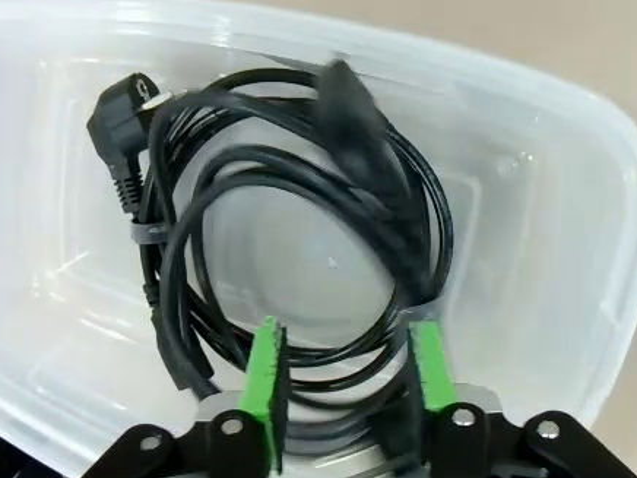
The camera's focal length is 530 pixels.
More than 17cm between the camera and pixel (22, 262)? (Y/N)
Y
Give the depth of pixel (522, 214) relative to the camera. (Unit: centimeters)
25.1cm
Give the depth of pixel (623, 269) relative to the camera. (Unit: centimeters)
14.1cm
Pixel (634, 353) is how far from pixel (490, 370)? (Unit: centimeters)
8.5cm
Is pixel (253, 284) located more distant from the camera compared to pixel (542, 50)? (Y/N)
Y
Give the depth of pixel (634, 353) relative to the camera. (Unit: centimeters)
25.6cm
How far does pixel (490, 370) lie from the point of view of this shot? (Unit: centimeters)
27.7cm
